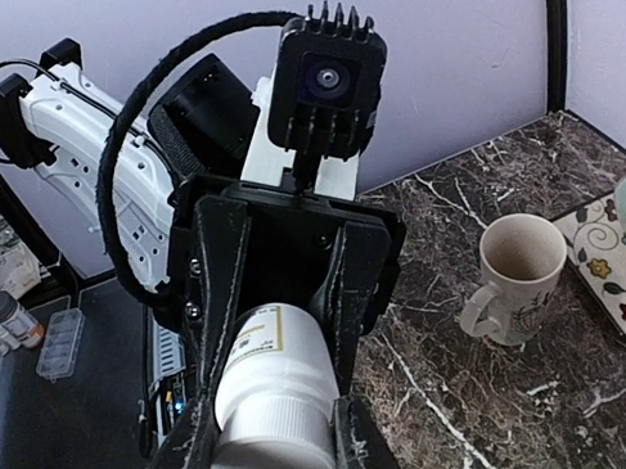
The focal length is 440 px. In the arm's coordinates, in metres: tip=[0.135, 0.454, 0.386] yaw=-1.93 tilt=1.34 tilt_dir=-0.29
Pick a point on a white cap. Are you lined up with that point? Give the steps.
White cap: at (274, 450)
Spot straight below the gripper: (273, 417)
Error right in the image ≈ 0.004 m
Error up in the image ≈ -0.013 m
Image right, in the arm's axes = (cos(yaw), sin(yaw)) = (cos(-1.93), sin(-1.93)) = (-0.352, -0.936)
Image up, in the arm's axes = (-sin(yaw), cos(yaw)) = (0.936, -0.352)
Move = error right × image right + error up × image up = 0.004 × (-0.352, -0.936) + (-0.013) × (0.936, -0.352) = (-0.014, 0.001) m
Goal = tip + move = (0.135, 0.454) + (-0.014, 0.001) = (0.121, 0.455) m
Length of the move = √((-0.014)² + 0.001²) = 0.014 m
Lined up (within 0.02 m)? 0.014 < 0.02, so yes
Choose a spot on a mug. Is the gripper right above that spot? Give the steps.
Mug: at (522, 249)
Spot straight below the gripper: (273, 417)
Error right in the image ≈ 0.196 m
Error up in the image ≈ 0.250 m
Image right, in the arm's axes = (cos(yaw), sin(yaw)) = (cos(-1.93), sin(-1.93)) = (-0.352, -0.936)
Image up, in the arm's axes = (-sin(yaw), cos(yaw)) = (0.936, -0.352)
Move = error right × image right + error up × image up = 0.196 × (-0.352, -0.936) + 0.250 × (0.936, -0.352) = (0.165, -0.271) m
Goal = tip + move = (0.135, 0.454) + (0.165, -0.271) = (0.300, 0.183) m
Length of the move = √(0.165² + (-0.271)²) = 0.317 m
Lined up (within 0.02 m)? 0.317 ≥ 0.02, so no
